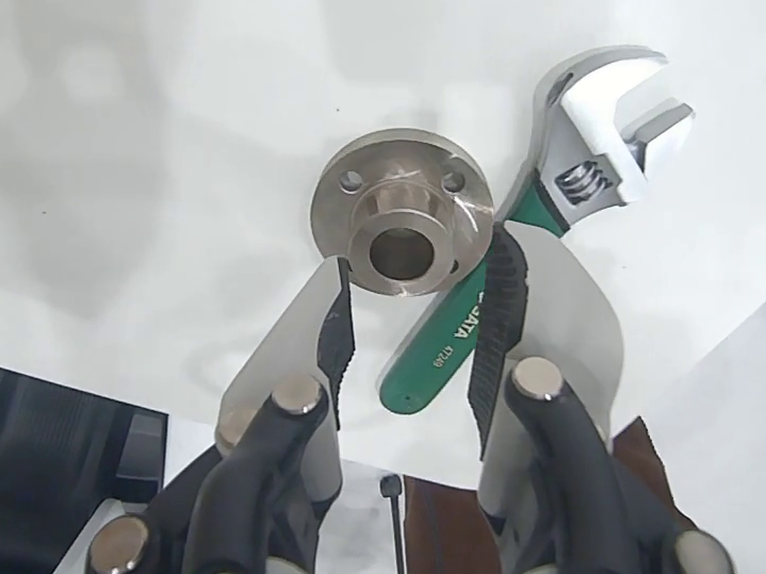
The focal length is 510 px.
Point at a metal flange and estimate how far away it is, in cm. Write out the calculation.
Location: (400, 207)
Opposite edges: (376, 292), (430, 132)
Span in the image = √((430 - 376)² + (292 - 132)²) = 169 px
Physical span ≈ 4.9 cm
Distance from the camera = focal length · physical span / span in the image = 510 · 4.9 / 169 = 14.8 cm
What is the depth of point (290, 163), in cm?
15.4
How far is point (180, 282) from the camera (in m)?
0.181
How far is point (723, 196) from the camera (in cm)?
15.8
